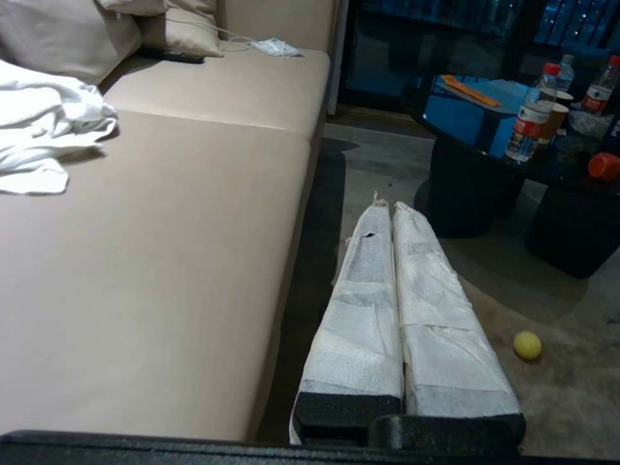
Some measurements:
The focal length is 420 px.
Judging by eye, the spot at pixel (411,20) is 2.220 m from the camera.
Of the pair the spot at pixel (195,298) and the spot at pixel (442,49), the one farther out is the spot at pixel (442,49).
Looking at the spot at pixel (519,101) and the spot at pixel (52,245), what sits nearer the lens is the spot at pixel (52,245).
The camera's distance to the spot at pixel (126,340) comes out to 0.439 m.
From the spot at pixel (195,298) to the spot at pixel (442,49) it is 2.274 m.
